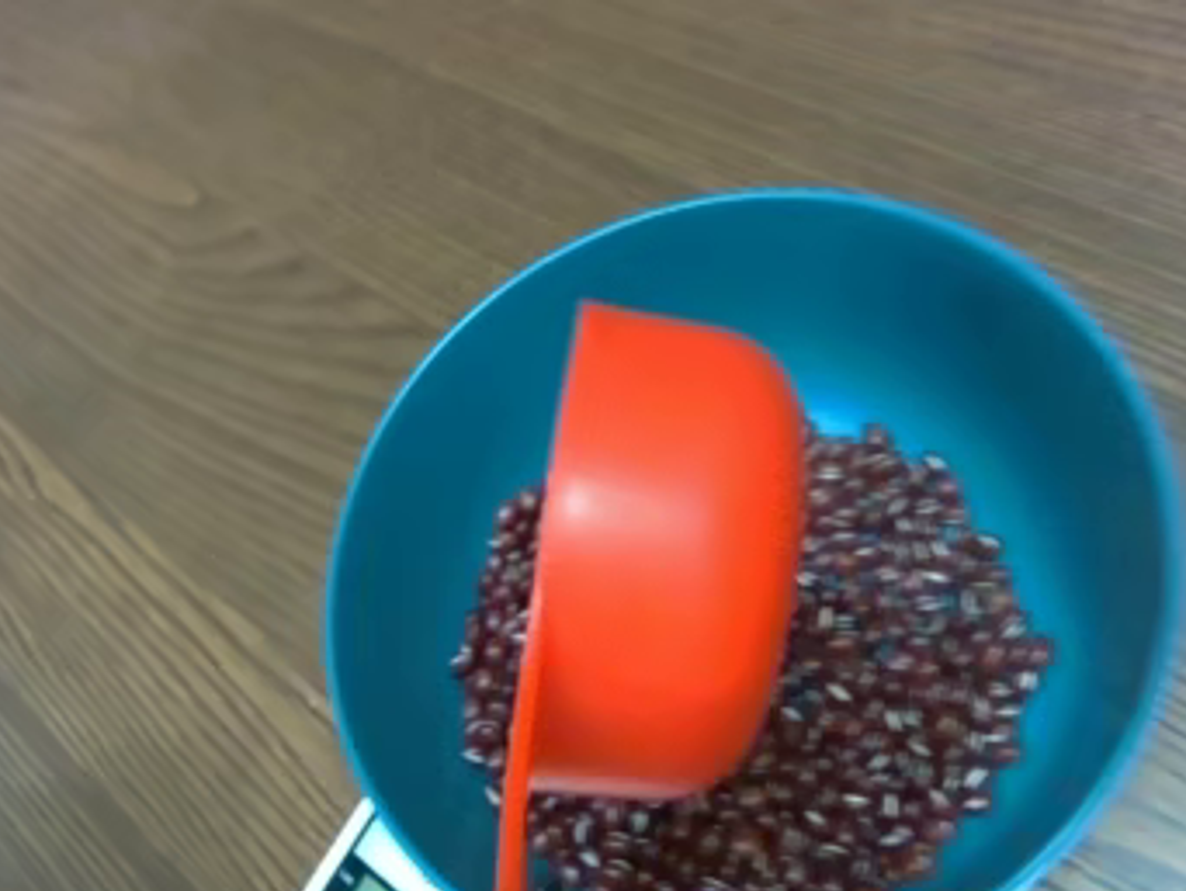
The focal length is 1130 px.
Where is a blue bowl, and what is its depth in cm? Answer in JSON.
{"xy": [931, 334], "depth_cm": 25.0}
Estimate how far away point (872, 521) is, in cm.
27.2
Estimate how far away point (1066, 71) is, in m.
0.350
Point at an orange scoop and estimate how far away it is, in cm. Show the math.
Pixel: (660, 618)
Edge pixels: (529, 623), (777, 659)
Size in the image = √((777 - 529)² + (659 - 623)²) = 251 px
True size ≈ 3.0 cm
Depth = focal length × true size / size in the image = 1130 × 3.0 / 251 = 13.5 cm
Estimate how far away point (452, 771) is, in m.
0.259
